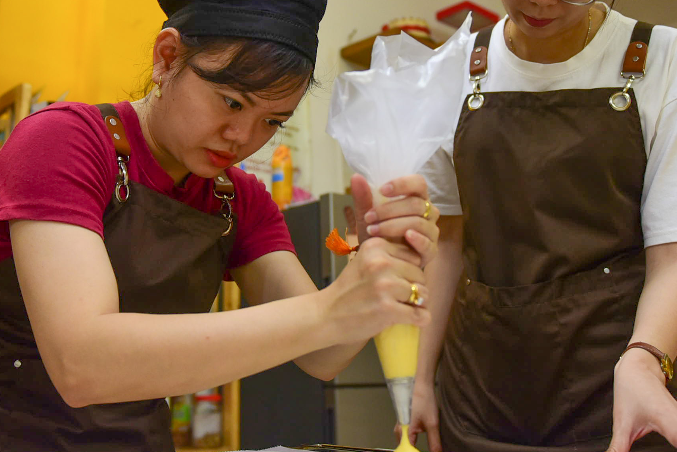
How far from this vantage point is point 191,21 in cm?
106

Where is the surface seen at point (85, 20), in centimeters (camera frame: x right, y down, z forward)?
(-100, -82, 285)

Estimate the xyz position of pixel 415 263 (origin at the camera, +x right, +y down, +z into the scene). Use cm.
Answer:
(10, 5, 95)

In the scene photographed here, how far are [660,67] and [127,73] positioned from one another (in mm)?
2090

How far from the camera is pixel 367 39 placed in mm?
3787

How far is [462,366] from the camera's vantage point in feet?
4.70

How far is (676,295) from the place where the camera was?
3.88 feet

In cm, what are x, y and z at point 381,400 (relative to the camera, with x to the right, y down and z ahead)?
(17, 68, 299)

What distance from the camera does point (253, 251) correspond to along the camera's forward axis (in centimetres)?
134

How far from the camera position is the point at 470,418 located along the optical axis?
139cm

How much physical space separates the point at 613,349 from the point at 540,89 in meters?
0.50

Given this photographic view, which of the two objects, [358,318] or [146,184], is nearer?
[358,318]

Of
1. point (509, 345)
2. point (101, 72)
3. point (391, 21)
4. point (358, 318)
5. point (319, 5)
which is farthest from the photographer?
point (391, 21)

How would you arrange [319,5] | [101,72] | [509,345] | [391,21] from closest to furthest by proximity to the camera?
[319,5]
[509,345]
[101,72]
[391,21]

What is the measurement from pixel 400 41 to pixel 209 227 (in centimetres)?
43

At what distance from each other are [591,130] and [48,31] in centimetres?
222

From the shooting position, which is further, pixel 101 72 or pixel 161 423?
pixel 101 72

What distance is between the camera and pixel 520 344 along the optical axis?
1341mm

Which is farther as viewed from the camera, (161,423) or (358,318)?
(161,423)

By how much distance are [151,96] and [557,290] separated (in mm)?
776

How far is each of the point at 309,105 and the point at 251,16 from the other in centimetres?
272

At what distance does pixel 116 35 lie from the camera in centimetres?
281

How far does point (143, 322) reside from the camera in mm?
862
